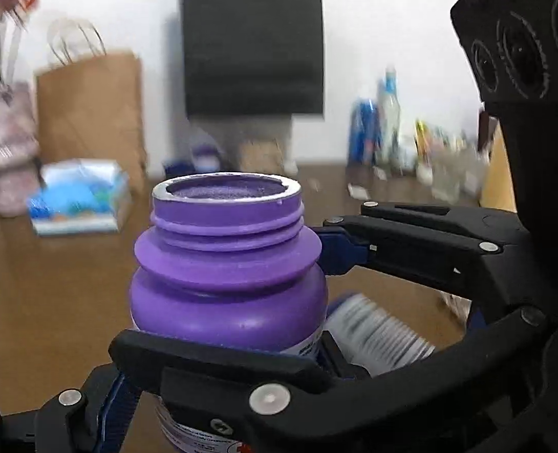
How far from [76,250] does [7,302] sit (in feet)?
0.385

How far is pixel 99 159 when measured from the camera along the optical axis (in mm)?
481

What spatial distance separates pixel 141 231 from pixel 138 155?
185 mm

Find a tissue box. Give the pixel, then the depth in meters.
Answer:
(80, 200), 0.357 meters

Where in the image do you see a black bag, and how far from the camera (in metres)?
[252, 37], 0.474 metres

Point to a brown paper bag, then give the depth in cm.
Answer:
(90, 118), 45.8 cm

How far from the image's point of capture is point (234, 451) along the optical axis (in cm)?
8.7

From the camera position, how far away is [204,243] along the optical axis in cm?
7.4

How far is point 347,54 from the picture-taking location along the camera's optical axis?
2.272 feet

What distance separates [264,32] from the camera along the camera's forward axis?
1.561 ft

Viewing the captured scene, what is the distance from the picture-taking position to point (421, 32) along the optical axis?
28.97 inches

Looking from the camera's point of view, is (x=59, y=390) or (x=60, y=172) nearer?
(x=59, y=390)

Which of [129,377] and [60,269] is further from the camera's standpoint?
[60,269]

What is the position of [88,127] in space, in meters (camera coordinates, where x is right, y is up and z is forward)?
(-0.325, 0.185, 0.462)

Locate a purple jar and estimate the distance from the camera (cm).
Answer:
(226, 297), 7.7 cm

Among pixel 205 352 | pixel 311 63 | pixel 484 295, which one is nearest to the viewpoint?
pixel 205 352

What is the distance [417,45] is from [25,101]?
973 millimetres

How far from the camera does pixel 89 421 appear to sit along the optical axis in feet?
0.192

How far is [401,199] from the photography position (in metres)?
0.588

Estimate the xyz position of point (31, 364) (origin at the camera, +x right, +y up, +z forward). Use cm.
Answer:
(-19.5, -11.0, 17.7)

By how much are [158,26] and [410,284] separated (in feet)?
2.015
